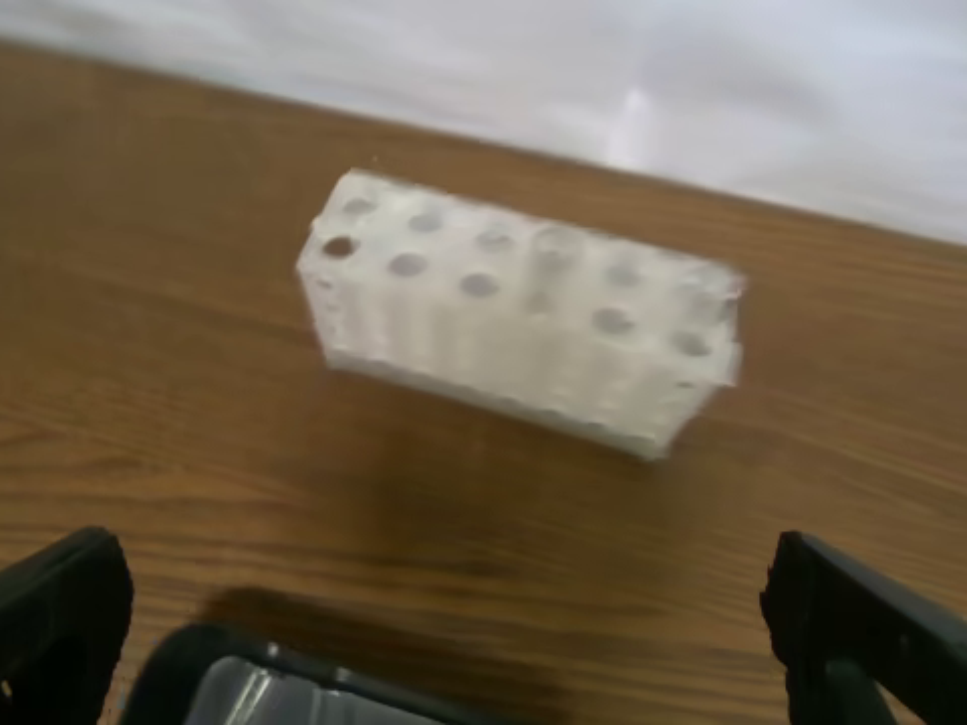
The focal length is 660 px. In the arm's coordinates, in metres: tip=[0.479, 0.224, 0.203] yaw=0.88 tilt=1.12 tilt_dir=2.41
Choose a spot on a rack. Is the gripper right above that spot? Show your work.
Rack: at (518, 303)
Where the gripper would land: (443, 681)
Gap right in the picture ≈ 0.024 m
Gap up in the picture ≈ 0.134 m
Picture right, in the arm's axes = (cos(yaw), sin(yaw)) = (cos(0.88), sin(0.88)) = (0.637, 0.771)
Picture up, in the arm's axes = (-sin(yaw), cos(yaw)) = (-0.771, 0.637)
Move = gap right · picture right + gap up · picture up = 0.024 · (0.637, 0.771) + 0.134 · (-0.771, 0.637) = (-0.088, 0.104) m
Target = tip + move = (0.479, 0.224) + (-0.088, 0.104) = (0.391, 0.328) m
Length of the move = √((-0.088)² + 0.104²) = 0.136 m
Lined up (within 0.02 m)? 0.136 ≥ 0.02, so no
